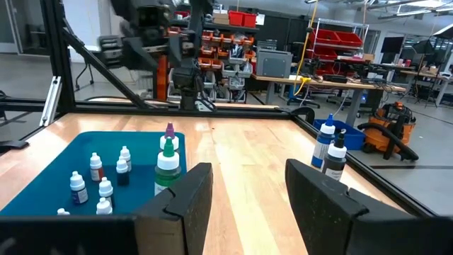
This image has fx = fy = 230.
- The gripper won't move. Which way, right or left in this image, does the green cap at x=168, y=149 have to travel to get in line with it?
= right
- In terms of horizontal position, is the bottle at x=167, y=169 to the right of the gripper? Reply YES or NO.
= NO.
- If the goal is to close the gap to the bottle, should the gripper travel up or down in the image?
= down
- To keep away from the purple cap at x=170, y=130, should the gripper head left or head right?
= right
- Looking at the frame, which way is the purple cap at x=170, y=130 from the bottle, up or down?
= up
